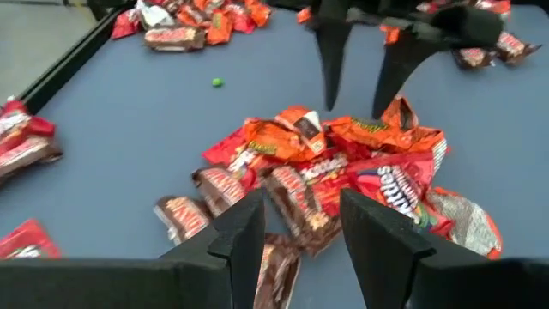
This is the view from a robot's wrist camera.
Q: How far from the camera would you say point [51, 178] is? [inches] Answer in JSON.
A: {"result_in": 11.4}
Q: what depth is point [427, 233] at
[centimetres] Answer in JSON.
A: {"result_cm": 6.8}
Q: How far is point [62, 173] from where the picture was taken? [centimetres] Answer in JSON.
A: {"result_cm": 29.3}
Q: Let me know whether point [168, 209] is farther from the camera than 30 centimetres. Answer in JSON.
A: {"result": false}
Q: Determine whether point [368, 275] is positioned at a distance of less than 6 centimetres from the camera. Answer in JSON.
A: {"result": false}
